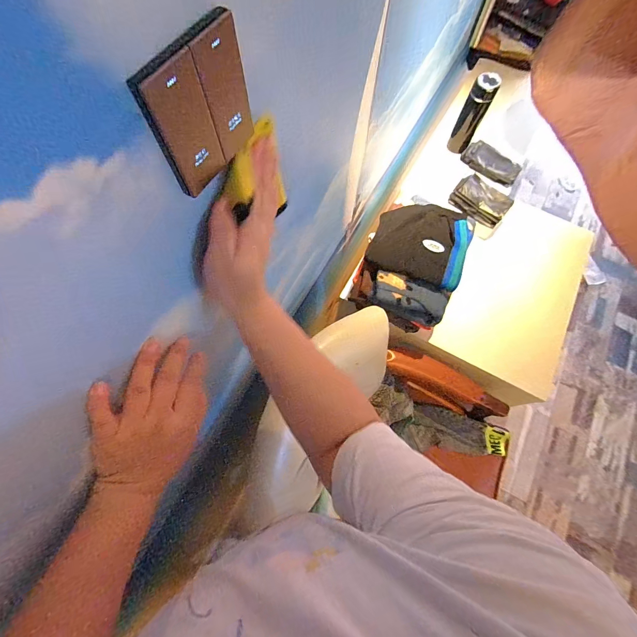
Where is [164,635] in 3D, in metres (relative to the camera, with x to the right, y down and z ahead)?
(-0.116, 0.240, 0.245)

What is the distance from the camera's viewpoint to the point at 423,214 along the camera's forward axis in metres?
0.806

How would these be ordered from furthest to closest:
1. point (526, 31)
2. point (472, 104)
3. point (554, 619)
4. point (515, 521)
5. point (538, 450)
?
1. point (538, 450)
2. point (526, 31)
3. point (472, 104)
4. point (515, 521)
5. point (554, 619)

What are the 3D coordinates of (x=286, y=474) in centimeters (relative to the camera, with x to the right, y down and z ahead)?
(-6.6, 31.9, 66.1)

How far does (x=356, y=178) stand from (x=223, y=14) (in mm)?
521

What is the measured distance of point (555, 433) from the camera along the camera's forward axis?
152.0 cm

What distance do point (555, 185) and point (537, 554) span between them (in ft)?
7.092

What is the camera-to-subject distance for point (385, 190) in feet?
3.233

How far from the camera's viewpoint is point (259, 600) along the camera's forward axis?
245 mm

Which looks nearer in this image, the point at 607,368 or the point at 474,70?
the point at 474,70

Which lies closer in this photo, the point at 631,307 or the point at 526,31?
the point at 526,31

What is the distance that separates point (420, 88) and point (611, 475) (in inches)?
70.58

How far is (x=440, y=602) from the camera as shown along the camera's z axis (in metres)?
0.205

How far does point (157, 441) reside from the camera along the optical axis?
0.318m

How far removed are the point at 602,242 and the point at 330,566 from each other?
2.032m

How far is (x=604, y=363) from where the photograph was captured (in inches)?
64.96

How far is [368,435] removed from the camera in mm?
353

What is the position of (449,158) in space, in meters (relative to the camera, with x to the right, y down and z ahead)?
(0.411, -0.502, 1.018)

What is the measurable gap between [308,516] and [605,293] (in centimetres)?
204.3

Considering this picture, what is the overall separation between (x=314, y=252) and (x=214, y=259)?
377mm

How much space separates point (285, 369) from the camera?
1.293 feet

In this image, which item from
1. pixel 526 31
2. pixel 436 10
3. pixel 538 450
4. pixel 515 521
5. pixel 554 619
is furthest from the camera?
pixel 538 450
